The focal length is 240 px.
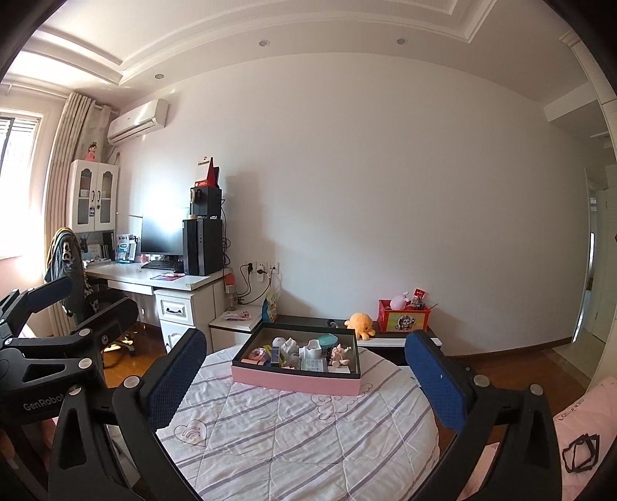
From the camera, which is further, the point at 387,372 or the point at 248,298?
the point at 248,298

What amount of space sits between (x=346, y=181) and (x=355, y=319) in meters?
0.939

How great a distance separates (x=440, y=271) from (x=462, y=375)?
1762 mm

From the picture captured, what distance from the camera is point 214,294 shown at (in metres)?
1.501

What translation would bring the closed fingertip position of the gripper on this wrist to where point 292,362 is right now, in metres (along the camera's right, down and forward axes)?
(-0.031, 0.205, 0.423)

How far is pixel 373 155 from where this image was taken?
153.4cm

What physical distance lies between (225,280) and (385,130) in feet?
5.326

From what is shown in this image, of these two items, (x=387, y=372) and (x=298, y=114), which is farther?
(x=298, y=114)

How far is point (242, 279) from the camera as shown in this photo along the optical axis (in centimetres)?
174.4

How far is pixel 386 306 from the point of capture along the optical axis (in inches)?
61.96

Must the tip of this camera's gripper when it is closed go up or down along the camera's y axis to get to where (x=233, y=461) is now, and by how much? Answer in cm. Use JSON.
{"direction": "down", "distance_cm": 26.7}

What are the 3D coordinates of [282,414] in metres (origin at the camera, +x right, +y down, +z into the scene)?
(-0.041, 0.287, 0.389)

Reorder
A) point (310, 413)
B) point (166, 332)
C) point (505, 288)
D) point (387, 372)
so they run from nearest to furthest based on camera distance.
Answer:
1. point (310, 413)
2. point (387, 372)
3. point (166, 332)
4. point (505, 288)

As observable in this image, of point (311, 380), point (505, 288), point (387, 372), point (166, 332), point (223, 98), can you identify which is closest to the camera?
point (311, 380)

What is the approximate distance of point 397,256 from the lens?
1.593m

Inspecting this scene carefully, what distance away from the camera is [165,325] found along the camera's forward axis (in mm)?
1303

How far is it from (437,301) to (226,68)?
2758 mm

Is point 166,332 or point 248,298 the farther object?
point 248,298

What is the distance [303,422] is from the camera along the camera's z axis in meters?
0.367

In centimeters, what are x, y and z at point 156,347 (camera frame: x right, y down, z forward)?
(-133.7, 75.8, 175.5)

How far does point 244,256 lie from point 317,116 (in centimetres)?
120.7

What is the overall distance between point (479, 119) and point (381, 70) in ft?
3.084

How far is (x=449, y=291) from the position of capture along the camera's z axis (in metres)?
1.562

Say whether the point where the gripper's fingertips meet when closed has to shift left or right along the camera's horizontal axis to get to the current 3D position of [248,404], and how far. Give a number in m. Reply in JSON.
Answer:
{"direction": "left", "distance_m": 0.112}

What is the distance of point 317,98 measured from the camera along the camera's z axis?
1529 mm

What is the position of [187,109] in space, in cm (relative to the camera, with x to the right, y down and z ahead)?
(-108.0, -143.9, 167.2)

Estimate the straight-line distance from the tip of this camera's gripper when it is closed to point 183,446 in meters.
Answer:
0.356
